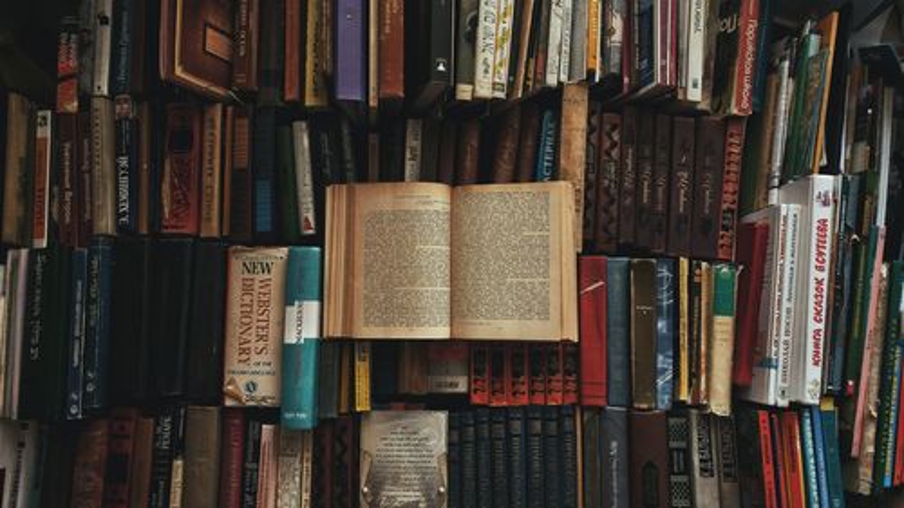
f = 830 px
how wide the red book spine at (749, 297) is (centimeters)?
My estimate is 2.8 centimetres.

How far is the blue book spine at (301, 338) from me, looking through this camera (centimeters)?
103.0 centimetres from the camera.

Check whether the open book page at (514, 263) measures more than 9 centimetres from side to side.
yes

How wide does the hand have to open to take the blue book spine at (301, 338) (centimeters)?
It's about 4.5 centimetres across.

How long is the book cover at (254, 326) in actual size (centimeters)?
Best guess, 19.8 centimetres.

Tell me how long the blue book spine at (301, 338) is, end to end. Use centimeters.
Around 22.3 centimetres long.

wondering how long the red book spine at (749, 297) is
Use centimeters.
It measures roughly 21.0 centimetres.

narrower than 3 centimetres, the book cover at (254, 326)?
no

